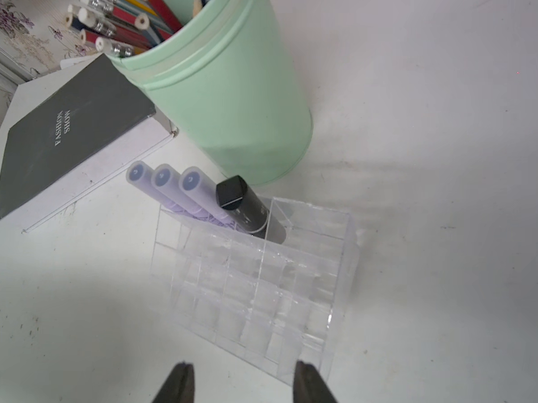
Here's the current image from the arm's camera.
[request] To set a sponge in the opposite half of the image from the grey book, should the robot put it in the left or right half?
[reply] right
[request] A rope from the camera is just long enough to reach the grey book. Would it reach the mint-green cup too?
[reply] yes
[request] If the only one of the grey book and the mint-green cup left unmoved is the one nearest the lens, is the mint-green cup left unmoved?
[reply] yes
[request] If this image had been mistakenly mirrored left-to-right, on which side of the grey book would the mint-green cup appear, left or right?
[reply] left
